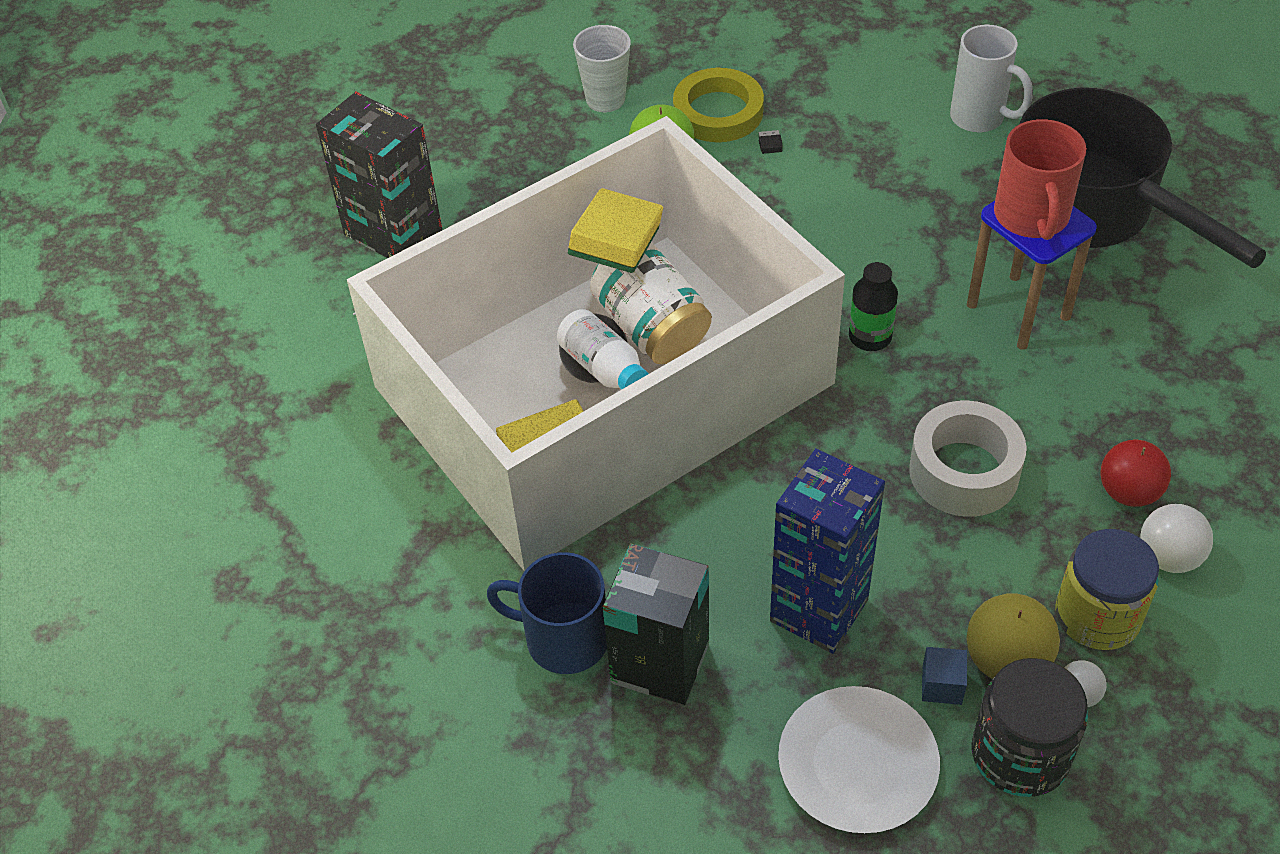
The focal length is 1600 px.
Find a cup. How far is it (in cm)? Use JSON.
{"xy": [603, 65], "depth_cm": 193.4}
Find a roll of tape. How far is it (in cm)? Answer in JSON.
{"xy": [721, 84], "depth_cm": 201.1}
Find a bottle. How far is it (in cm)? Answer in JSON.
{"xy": [599, 350], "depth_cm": 159.1}
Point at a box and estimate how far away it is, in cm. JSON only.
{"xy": [824, 549], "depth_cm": 139.3}
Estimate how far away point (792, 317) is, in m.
1.579
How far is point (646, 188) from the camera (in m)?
1.779
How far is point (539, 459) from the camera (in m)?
1.473
